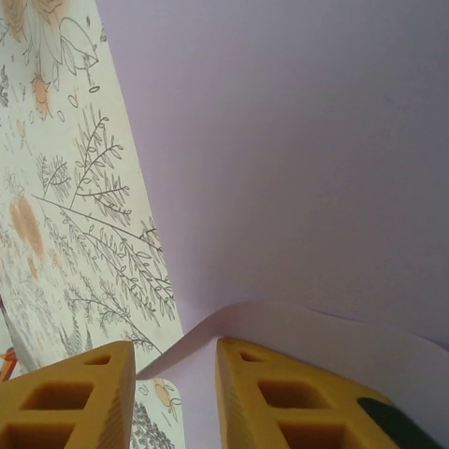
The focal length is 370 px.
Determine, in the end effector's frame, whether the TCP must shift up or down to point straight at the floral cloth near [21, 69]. up
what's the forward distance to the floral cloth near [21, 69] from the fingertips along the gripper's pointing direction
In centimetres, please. 10.9 centimetres
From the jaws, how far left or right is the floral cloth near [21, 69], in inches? 2.7 inches left
